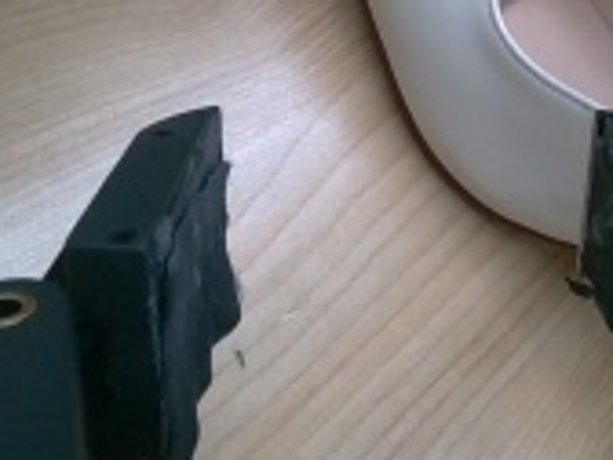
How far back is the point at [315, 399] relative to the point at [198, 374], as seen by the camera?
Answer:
0.076 metres
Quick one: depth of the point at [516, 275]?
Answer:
0.194 metres
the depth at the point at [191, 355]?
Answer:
0.087 metres
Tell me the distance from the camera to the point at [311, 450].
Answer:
0.162 metres
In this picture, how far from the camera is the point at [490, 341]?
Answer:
0.185 metres
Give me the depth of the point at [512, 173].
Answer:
0.178 metres
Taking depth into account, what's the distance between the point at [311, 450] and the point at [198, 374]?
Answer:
0.079 metres
